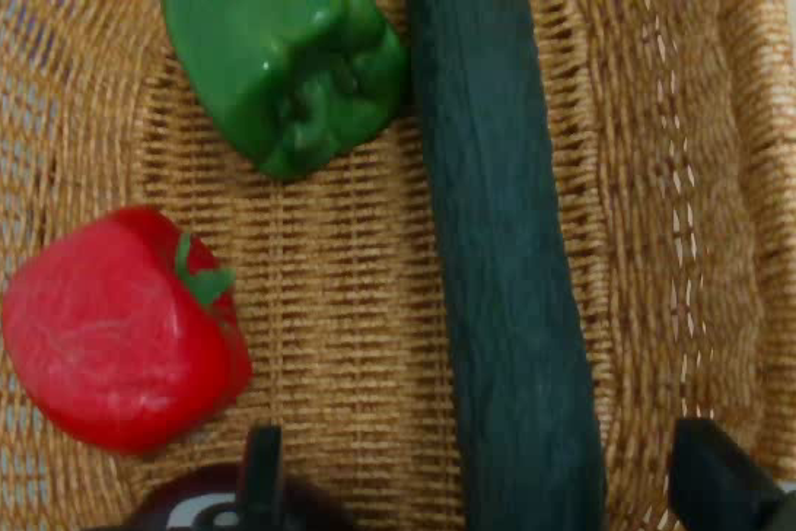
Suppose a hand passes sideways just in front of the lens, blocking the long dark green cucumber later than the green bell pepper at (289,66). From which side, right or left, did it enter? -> left
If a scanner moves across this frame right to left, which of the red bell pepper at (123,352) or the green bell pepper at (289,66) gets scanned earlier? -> the green bell pepper
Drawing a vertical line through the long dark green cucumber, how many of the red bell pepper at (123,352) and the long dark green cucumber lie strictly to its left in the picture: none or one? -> one
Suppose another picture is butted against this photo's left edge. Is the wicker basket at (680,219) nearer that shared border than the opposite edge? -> no
